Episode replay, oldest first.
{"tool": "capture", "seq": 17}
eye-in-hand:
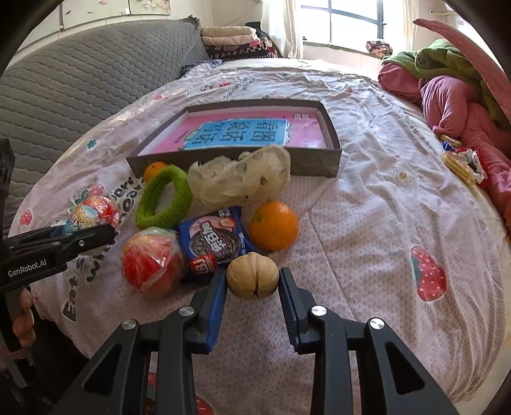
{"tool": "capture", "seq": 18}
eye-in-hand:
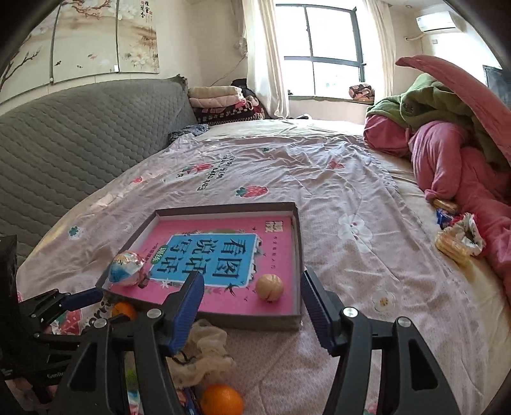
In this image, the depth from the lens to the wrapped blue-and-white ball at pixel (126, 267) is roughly 23.8 centimetres.
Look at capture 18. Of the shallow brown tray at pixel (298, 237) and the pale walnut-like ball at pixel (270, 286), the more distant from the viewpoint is the shallow brown tray.
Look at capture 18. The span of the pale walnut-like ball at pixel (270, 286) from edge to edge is 3.3 centimetres.
